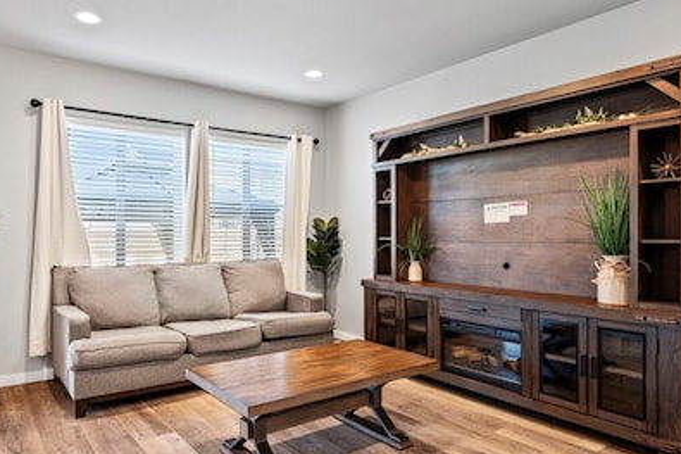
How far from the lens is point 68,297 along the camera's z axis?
360 cm

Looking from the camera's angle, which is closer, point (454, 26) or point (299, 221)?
point (454, 26)

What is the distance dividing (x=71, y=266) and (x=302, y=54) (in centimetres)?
263

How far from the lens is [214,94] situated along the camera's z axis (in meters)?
4.68

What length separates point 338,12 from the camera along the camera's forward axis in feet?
10.4

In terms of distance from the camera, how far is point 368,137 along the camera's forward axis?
16.8 feet

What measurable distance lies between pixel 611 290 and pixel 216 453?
2.47 m

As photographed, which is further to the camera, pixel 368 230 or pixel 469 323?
pixel 368 230

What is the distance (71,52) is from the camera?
3.62 m

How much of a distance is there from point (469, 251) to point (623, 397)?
1.52 meters

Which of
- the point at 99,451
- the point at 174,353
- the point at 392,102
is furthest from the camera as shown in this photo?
the point at 392,102

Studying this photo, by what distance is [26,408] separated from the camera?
303 centimetres

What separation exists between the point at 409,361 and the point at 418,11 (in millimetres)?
2258

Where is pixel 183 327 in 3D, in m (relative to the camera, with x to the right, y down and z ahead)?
(-1.29, 0.81, 3.70)

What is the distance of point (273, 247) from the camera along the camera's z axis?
521cm

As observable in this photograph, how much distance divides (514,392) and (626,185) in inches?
58.7

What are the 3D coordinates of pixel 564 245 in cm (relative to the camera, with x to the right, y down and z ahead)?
(153, 13, 349)

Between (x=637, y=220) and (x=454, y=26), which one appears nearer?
(x=637, y=220)

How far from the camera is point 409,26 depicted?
3.45 meters

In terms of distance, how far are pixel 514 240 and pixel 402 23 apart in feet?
5.94

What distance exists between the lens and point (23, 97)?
3.55 metres

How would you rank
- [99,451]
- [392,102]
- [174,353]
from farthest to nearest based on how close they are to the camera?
[392,102], [174,353], [99,451]

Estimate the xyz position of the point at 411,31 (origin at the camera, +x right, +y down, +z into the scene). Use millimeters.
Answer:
(492, -1427, 3541)
